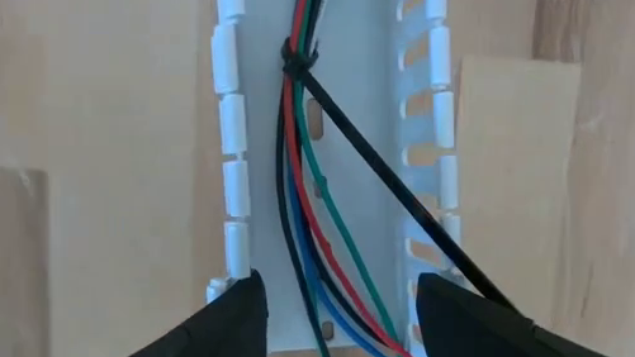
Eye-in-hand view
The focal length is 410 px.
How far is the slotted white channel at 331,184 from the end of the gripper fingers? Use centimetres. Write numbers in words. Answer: four centimetres
